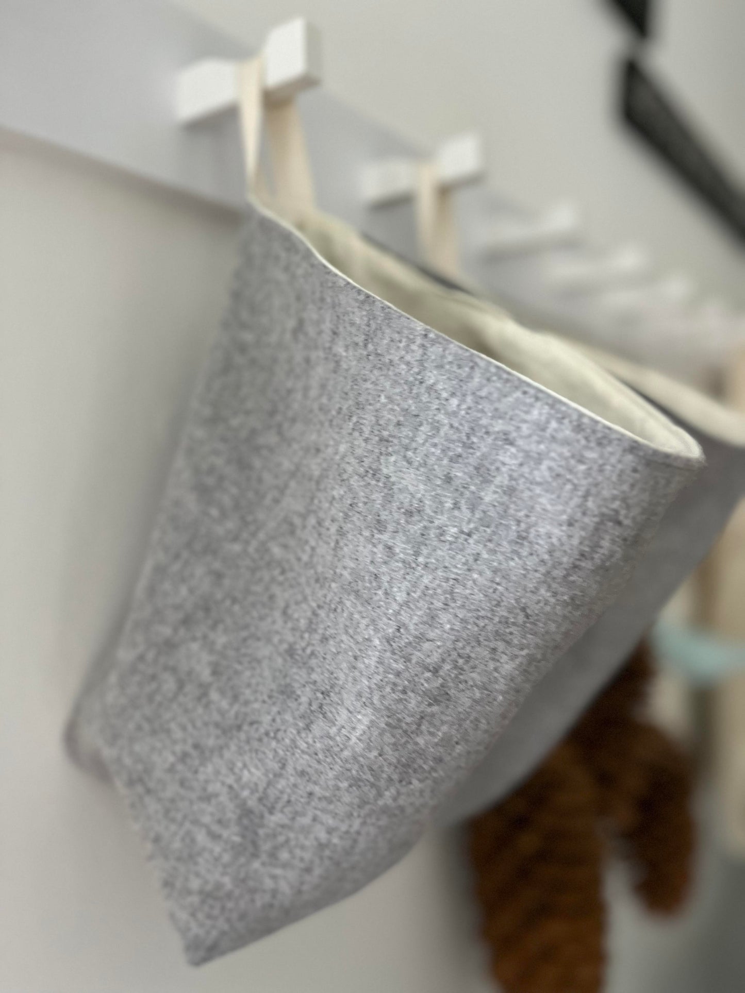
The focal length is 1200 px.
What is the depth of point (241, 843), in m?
0.418
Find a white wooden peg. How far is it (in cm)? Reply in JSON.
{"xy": [278, 72], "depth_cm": 45.3}
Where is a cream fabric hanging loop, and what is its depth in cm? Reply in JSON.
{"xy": [278, 144], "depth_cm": 48.4}
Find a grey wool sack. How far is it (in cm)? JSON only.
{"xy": [353, 573], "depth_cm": 38.9}
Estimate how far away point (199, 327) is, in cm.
51.7
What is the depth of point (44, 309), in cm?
46.0
